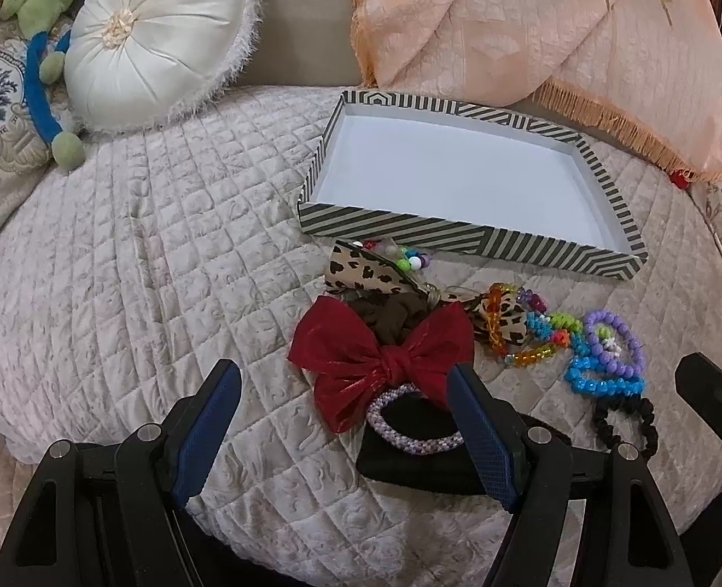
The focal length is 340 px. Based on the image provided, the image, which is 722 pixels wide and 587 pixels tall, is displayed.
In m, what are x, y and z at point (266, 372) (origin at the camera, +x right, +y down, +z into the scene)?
(-0.060, 0.051, 0.206)

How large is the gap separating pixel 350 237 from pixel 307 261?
0.041 meters

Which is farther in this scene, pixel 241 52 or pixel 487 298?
pixel 241 52

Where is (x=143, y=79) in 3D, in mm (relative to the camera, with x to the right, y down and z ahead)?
(-306, -305, 334)

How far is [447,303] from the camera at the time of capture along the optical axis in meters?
0.213

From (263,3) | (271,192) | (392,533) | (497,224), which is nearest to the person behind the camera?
(392,533)

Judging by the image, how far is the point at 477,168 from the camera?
338 millimetres

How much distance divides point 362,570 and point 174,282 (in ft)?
0.823

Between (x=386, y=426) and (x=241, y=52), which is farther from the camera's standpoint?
(x=241, y=52)

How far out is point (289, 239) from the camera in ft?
0.896

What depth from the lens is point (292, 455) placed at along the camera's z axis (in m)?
0.182

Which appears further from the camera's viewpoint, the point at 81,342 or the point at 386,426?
the point at 81,342

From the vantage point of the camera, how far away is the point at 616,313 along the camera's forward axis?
241mm

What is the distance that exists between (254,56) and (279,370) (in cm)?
55.6

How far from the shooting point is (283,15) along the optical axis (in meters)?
0.412

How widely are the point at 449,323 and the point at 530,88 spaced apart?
43.5 centimetres

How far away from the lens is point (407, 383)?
0.611 feet

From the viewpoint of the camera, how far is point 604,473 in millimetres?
60

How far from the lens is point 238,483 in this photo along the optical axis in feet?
0.574

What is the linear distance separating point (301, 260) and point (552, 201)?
273 mm

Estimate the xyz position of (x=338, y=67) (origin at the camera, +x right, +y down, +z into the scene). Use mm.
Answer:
(-33, -382, 478)

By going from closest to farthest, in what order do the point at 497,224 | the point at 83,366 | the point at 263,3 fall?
1. the point at 83,366
2. the point at 497,224
3. the point at 263,3

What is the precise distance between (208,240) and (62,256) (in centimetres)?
19.4
